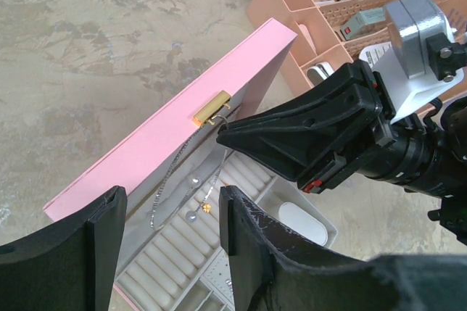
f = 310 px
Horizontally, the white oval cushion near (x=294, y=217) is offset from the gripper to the right.
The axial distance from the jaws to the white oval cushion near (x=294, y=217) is 10.3 centimeters.
